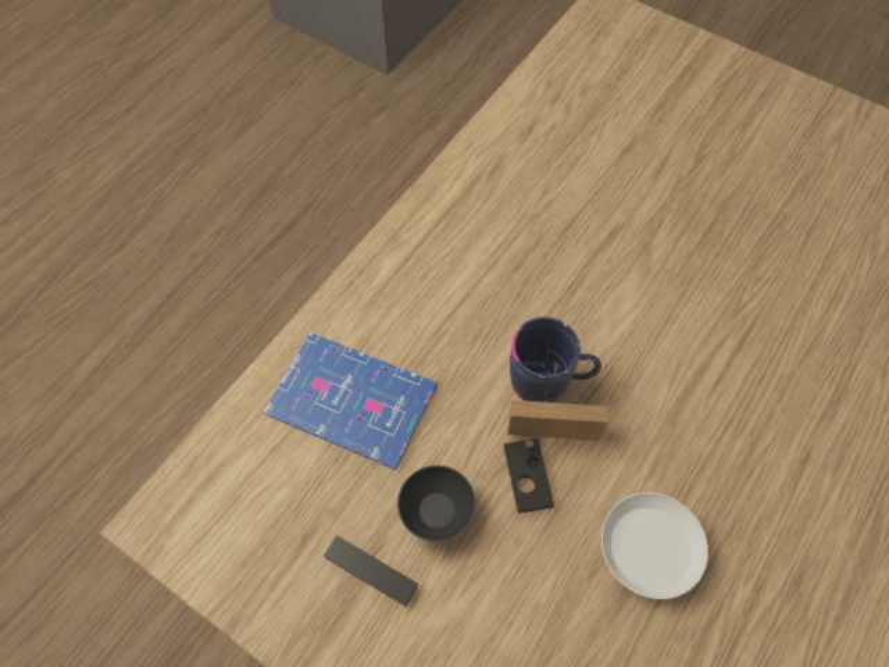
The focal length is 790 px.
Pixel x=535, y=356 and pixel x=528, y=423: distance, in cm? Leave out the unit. 13.7
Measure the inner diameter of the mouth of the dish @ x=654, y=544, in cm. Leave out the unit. 13.7
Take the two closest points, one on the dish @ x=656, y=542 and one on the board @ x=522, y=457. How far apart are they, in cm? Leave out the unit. 7.1
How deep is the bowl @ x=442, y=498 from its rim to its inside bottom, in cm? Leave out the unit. 3.6
